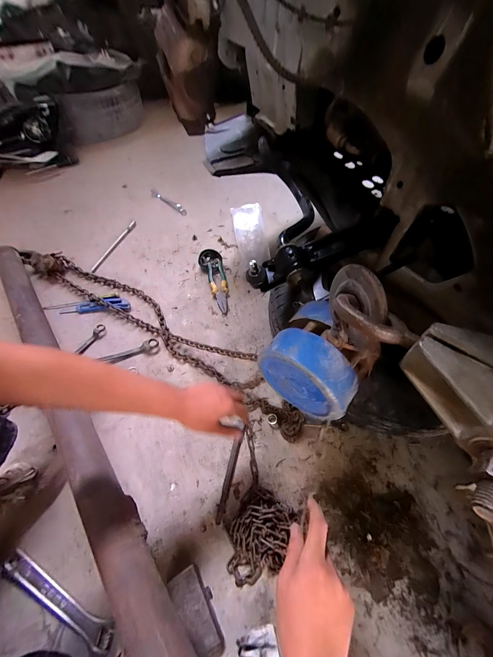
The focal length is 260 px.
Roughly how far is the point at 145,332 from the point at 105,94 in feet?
4.215

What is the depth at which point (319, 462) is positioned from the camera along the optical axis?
57.2 cm

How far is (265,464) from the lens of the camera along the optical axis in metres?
0.571

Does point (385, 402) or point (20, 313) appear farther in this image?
point (20, 313)

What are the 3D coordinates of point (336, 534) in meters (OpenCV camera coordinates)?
(0.177, 0.405, 0.508)

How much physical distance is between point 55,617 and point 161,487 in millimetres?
234

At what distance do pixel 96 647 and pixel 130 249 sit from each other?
958 mm

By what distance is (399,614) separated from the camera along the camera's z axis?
454 mm

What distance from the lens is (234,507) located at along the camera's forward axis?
1.709 ft

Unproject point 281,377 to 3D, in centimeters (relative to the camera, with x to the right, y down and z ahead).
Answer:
(5.2, 7.2, 38.4)

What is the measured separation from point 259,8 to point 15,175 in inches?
47.30

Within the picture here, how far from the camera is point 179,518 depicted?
0.513 meters

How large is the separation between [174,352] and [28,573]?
485mm

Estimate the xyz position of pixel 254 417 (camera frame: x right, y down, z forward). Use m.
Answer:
(0.020, 0.215, 0.625)

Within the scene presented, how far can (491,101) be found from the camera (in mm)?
298

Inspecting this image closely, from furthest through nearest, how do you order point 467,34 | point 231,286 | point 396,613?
1. point 231,286
2. point 396,613
3. point 467,34

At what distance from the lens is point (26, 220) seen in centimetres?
101.7

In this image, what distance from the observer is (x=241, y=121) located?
0.849m

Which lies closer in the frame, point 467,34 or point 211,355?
point 467,34

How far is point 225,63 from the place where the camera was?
725 mm

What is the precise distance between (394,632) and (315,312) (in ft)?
1.860

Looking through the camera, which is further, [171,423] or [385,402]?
[171,423]

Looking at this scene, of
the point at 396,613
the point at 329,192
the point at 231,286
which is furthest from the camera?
the point at 231,286
